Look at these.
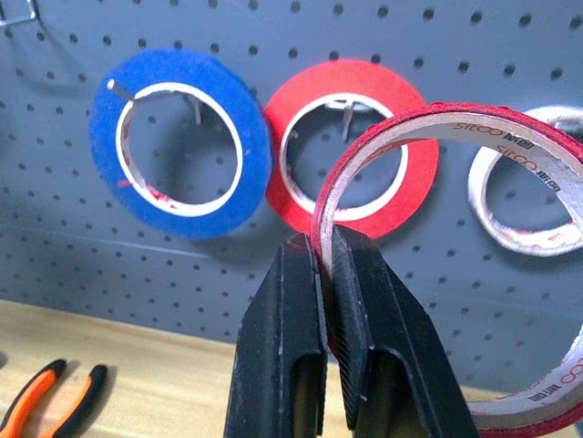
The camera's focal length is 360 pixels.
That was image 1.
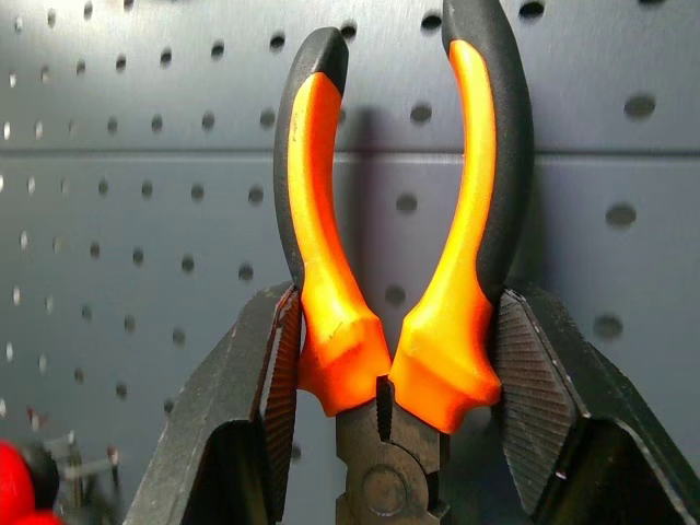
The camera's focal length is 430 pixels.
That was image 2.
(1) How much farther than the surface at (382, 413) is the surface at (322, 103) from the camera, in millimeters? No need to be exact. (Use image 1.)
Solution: 152 mm
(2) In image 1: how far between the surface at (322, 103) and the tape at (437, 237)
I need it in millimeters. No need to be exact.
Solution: 122 mm
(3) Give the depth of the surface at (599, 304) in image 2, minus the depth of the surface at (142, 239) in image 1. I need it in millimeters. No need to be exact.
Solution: -213 mm
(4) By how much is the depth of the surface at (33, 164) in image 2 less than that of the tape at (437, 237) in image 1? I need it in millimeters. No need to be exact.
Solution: 70 mm
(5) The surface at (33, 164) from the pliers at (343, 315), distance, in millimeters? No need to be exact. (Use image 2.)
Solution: 170 mm
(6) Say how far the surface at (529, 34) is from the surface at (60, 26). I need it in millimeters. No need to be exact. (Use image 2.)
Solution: 182 mm
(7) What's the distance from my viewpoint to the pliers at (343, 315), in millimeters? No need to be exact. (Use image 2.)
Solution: 83 mm
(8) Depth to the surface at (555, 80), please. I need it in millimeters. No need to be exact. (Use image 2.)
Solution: 101 mm
